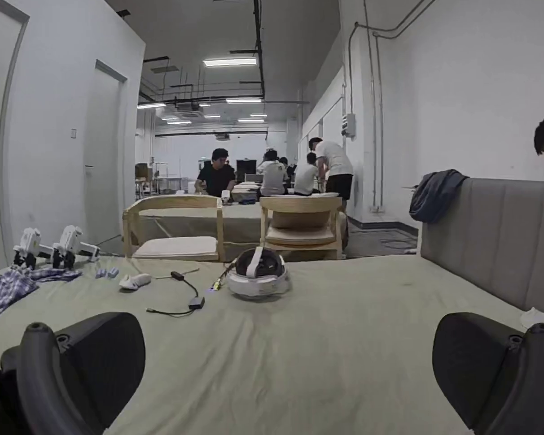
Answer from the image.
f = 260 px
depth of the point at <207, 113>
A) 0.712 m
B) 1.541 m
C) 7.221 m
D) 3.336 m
C) 7.221 m
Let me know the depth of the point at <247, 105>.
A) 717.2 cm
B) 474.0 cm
A) 717.2 cm
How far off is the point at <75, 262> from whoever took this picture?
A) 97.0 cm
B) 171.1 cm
A) 97.0 cm
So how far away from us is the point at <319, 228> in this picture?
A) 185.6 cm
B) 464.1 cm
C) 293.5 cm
A) 185.6 cm
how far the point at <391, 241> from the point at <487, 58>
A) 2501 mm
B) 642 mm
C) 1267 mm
A) 2501 mm
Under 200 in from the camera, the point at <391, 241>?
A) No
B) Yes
B) Yes
